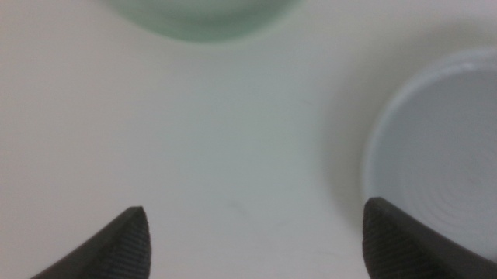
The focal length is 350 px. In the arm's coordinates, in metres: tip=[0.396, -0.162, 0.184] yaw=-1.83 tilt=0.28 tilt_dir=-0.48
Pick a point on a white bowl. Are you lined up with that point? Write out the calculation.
White bowl: pixel (430, 162)
Spot straight below the gripper: (242, 162)
Gap right in the picture: about 0.143 m
Gap up in the picture: about -0.004 m
Picture right, in the arm's axes = (cos(yaw), sin(yaw)) = (cos(-1.83), sin(-1.83)) = (-0.256, -0.967)
Picture up, in the arm's axes = (-sin(yaw), cos(yaw)) = (0.967, -0.256)
Move = gap right * picture right + gap up * picture up = 0.143 * (-0.256, -0.967) + (-0.004) * (0.967, -0.256) = (-0.040, -0.137) m
New position = tip + move = (0.396, -0.162) + (-0.040, -0.137) = (0.356, -0.299) m
Distance to move = sqrt((-0.040)^2 + (-0.137)^2) = 0.143 m
Lined up (within 0.02 m)? 0.143 >= 0.02, so no
